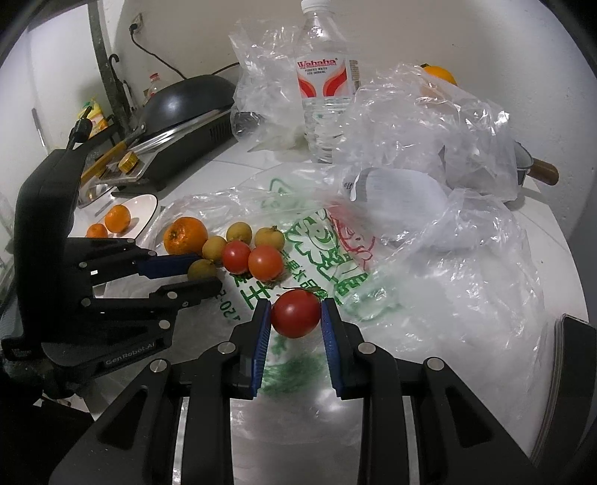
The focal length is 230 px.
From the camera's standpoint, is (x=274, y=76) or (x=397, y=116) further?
(x=274, y=76)

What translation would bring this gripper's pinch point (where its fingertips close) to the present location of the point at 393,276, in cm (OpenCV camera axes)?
(6.6, -1.4, 1.8)

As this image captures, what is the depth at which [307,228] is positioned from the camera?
0.684 ft

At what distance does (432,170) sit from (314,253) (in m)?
0.118

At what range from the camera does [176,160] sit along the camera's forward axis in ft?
1.247

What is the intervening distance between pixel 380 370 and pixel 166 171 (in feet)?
1.468

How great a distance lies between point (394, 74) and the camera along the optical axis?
138 mm

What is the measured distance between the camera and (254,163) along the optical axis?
0.366m

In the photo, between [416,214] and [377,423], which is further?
[416,214]

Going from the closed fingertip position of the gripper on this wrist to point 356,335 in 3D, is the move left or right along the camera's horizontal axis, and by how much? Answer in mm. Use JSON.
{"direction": "right", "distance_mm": 25}

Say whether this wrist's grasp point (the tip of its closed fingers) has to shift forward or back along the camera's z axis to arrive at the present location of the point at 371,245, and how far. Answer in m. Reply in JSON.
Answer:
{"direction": "forward", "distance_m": 0.035}

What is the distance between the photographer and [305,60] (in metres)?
0.172

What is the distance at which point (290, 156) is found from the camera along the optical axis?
361 millimetres

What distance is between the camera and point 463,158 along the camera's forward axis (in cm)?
11.5

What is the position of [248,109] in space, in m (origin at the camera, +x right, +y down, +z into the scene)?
(-0.065, -0.183, 0.270)

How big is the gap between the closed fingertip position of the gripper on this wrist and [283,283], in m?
0.052

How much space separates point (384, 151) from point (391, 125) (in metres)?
0.022

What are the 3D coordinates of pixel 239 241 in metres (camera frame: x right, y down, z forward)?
(-0.047, -0.002, 0.191)

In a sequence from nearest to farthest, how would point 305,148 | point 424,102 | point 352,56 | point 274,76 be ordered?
point 424,102, point 352,56, point 274,76, point 305,148

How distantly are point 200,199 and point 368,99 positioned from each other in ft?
0.596

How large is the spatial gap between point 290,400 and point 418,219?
141 mm

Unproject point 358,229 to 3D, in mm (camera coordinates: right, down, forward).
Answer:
(48, -11, 173)

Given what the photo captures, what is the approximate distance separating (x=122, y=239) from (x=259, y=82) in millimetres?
242

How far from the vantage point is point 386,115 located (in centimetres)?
14.3

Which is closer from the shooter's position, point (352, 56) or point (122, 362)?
point (122, 362)

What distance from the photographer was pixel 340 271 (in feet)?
0.576

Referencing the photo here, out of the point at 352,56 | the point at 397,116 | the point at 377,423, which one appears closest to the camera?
the point at 377,423
